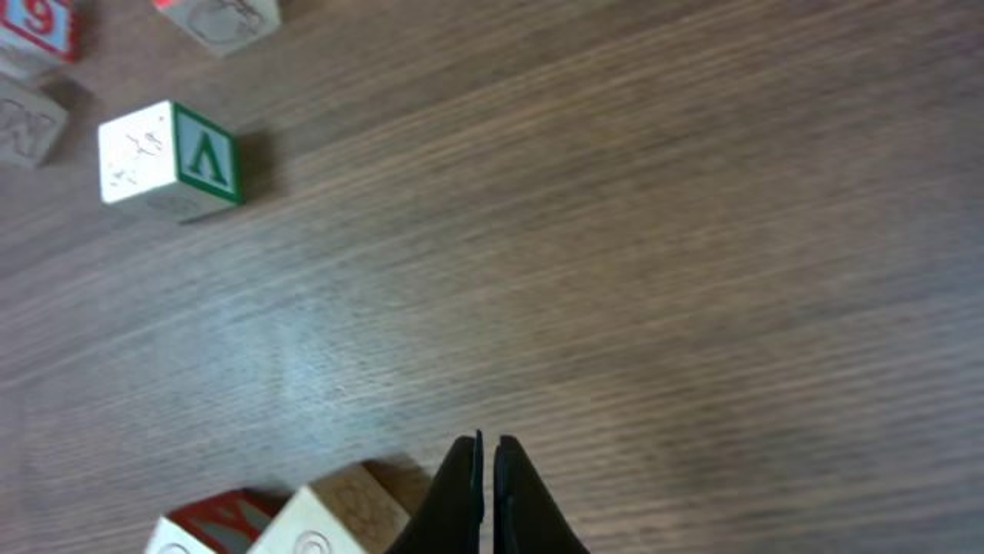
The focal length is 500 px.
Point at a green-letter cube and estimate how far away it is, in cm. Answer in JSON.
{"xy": [169, 154], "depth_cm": 16.1}
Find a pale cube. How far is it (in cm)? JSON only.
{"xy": [332, 516], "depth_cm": 13.1}
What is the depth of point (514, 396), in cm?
15.3
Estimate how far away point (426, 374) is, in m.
0.161
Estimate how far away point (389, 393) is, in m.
0.163
